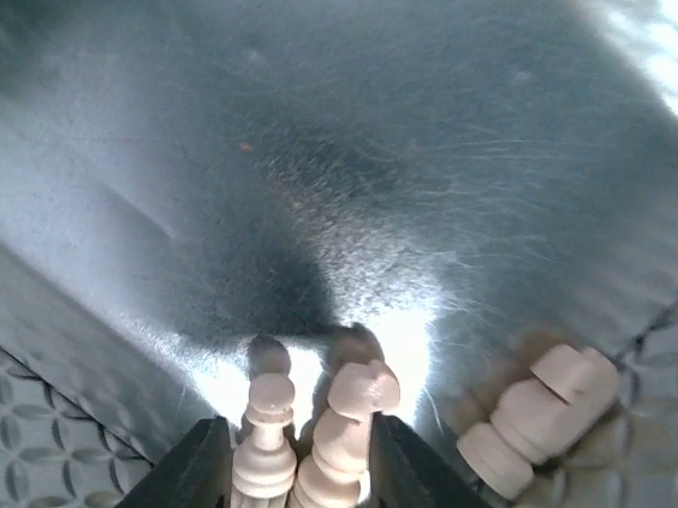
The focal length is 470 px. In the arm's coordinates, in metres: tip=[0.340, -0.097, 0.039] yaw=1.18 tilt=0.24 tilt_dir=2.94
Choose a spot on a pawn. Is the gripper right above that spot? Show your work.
Pawn: pixel (265, 460)
Spot straight below the gripper: (305, 385)
Offset right in the image ≈ -0.010 m
Offset up in the image ≈ -0.013 m
Image right, in the arm's axes = (cos(yaw), sin(yaw)) = (cos(1.18), sin(1.18)) = (0.381, 0.925)
Image up, in the arm's axes = (-sin(yaw), cos(yaw)) = (-0.925, 0.381)
Move = offset right × image right + offset up × image up = -0.010 × (0.381, 0.925) + (-0.013) × (-0.925, 0.381) = (0.008, -0.014) m
New position = tip + move = (0.340, -0.097) + (0.008, -0.014) = (0.348, -0.111) m
Length of the move = √(0.008² + (-0.014)²) = 0.016 m
Lined up (within 0.02 m)? 0.016 < 0.02, so yes
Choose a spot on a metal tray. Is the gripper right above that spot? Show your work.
Metal tray: pixel (164, 173)
Spot straight below the gripper: (305, 385)
Offset right in the image ≈ -0.034 m
Offset up in the image ≈ 0.054 m
Image right, in the arm's axes = (cos(yaw), sin(yaw)) = (cos(1.18), sin(1.18)) = (0.381, 0.925)
Image up, in the arm's axes = (-sin(yaw), cos(yaw)) = (-0.925, 0.381)
Move = offset right × image right + offset up × image up = -0.034 × (0.381, 0.925) + 0.054 × (-0.925, 0.381) = (-0.063, -0.011) m
New position = tip + move = (0.340, -0.097) + (-0.063, -0.011) = (0.277, -0.108) m
Length of the move = √((-0.063)² + (-0.011)²) = 0.064 m
Lined up (within 0.02 m)? 0.064 ≥ 0.02, so no
